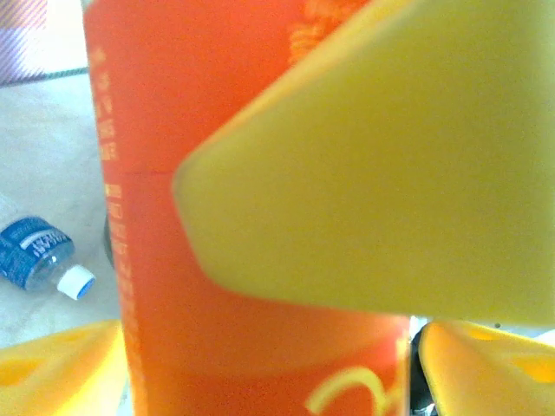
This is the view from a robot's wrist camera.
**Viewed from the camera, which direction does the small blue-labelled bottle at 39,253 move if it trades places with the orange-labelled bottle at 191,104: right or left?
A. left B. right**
B

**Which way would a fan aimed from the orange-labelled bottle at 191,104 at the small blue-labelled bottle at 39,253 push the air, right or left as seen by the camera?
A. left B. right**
A

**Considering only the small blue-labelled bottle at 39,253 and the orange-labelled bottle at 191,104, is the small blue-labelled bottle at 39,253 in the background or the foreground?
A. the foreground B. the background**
B

